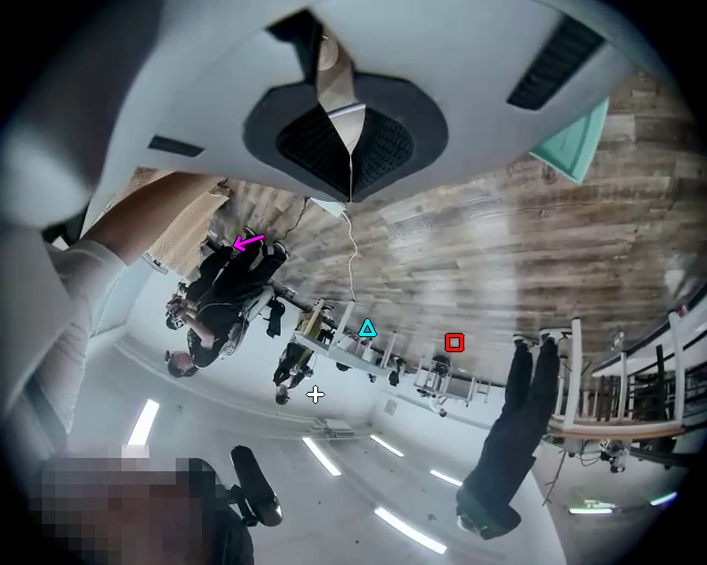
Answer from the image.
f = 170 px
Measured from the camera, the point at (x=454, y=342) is 1.94 m away.
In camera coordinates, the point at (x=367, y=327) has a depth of 3.28 m.
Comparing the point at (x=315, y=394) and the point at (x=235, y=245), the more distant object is the point at (x=315, y=394).
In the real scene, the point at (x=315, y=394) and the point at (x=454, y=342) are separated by 4.48 m, point to point.
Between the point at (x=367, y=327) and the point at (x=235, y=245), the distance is 2.81 m.
